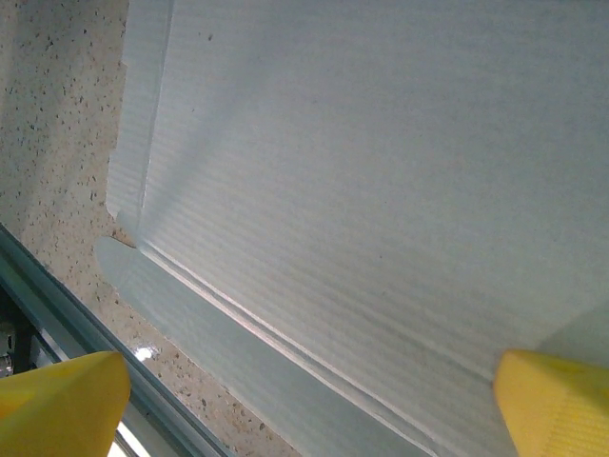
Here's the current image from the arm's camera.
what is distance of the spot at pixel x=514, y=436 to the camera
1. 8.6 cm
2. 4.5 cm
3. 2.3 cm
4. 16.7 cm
1.

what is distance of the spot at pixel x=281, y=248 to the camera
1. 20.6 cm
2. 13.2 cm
2.

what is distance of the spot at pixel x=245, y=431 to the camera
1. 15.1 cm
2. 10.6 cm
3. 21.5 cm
1.

